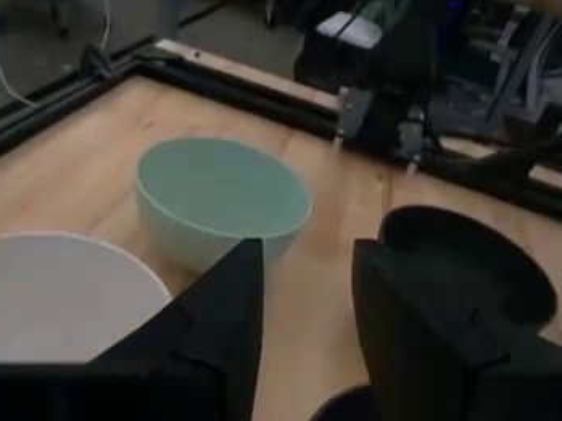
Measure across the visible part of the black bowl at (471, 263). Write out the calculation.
Physical span ≈ 15.1 cm
Opposite edges: (380, 225), (556, 297)
Span in the image = √((556 − 380)² + (297 − 225)²) = 190 px
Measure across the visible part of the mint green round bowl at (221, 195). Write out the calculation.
Physical span ≈ 14.2 cm
Opposite edges: (139, 204), (311, 204)
Span in the image = 311 − 139 = 172 px
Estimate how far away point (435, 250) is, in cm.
49.1
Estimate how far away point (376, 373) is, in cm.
9.1
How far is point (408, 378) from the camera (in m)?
0.08
